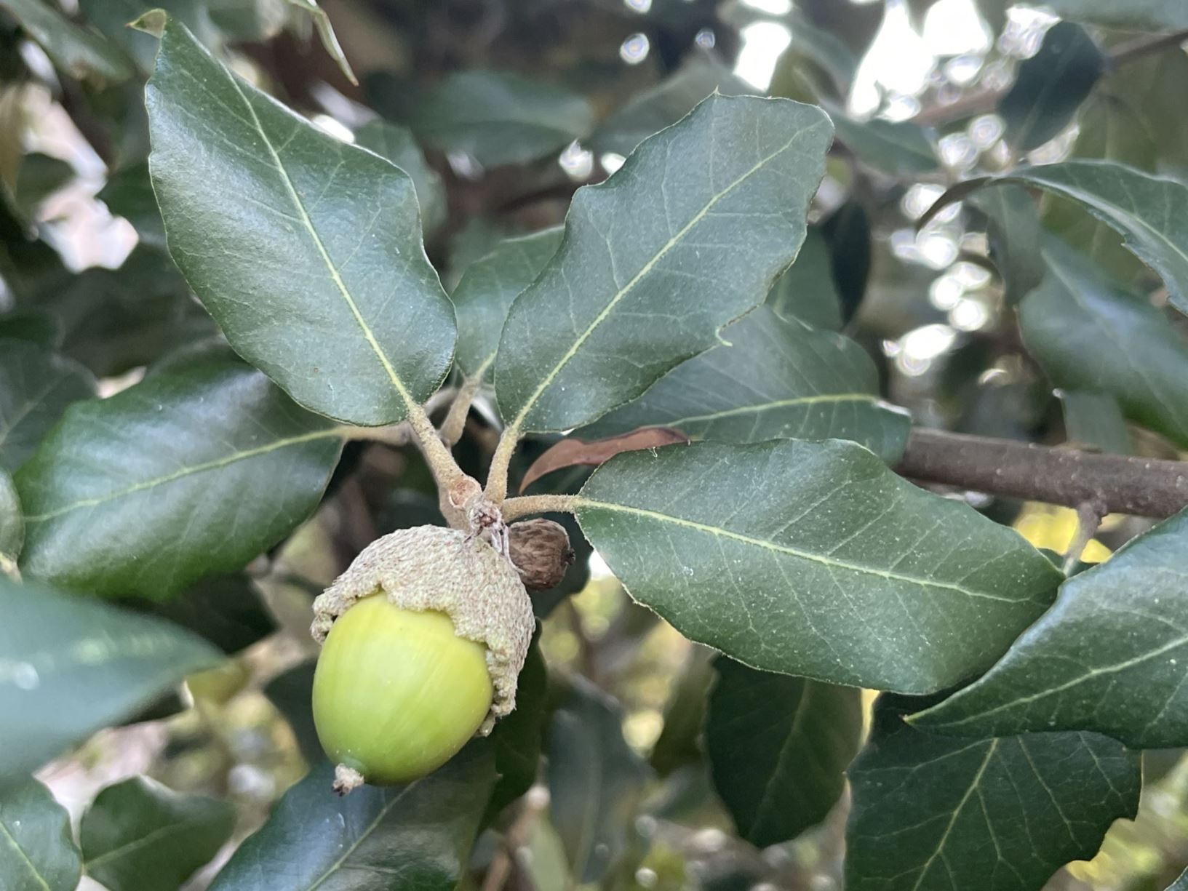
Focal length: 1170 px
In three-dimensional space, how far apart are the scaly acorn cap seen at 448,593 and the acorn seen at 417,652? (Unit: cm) Approximately 0.5 centimeters.
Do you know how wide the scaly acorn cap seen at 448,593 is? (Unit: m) Approximately 0.016 meters.
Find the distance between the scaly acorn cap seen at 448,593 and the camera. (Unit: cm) Approximately 9.4 centimeters.
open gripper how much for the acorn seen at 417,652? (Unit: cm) Approximately 1.8 centimeters.
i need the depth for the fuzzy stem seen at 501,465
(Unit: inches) Approximately 4.0 inches.
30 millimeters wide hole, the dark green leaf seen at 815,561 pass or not Yes.
